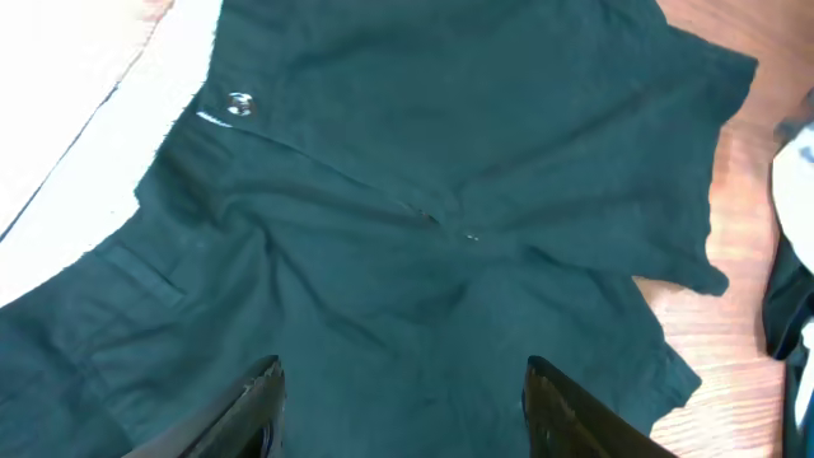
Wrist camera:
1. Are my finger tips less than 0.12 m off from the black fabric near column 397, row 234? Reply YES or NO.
NO
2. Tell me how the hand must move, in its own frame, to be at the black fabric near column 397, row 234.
0.007 m to the left, 0.060 m down, 0.191 m forward
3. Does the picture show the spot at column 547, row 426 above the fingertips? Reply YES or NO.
NO
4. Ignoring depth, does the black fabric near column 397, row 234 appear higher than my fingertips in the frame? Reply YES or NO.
YES
